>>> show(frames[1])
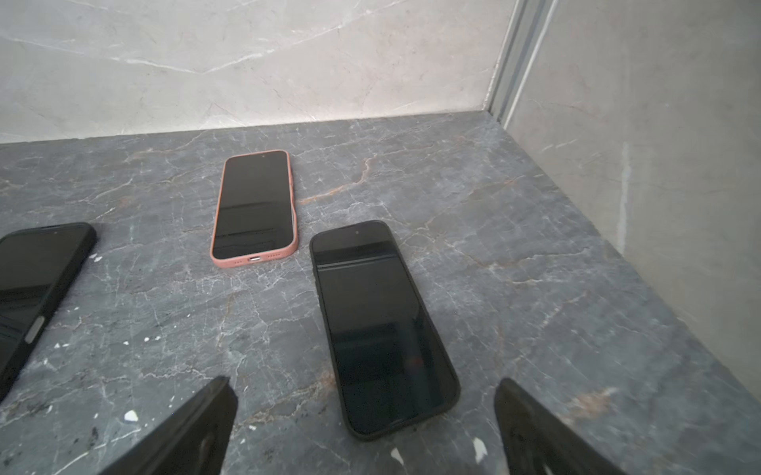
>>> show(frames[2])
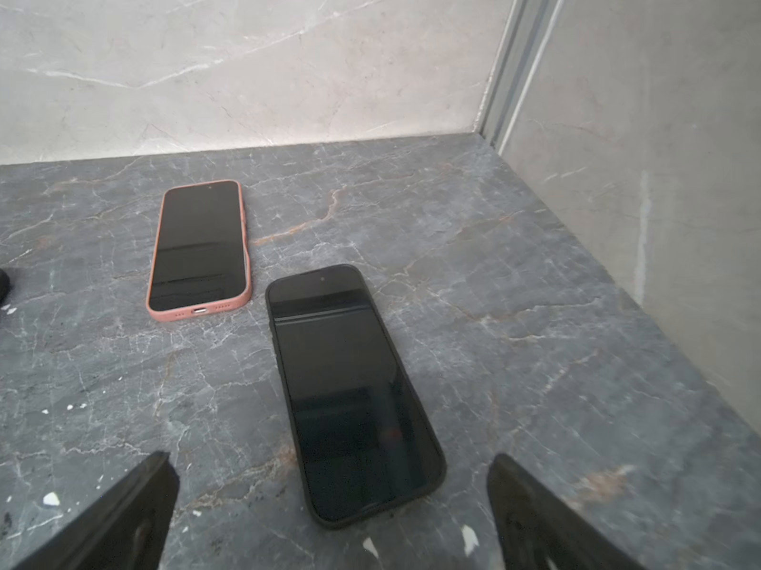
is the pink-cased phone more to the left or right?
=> left
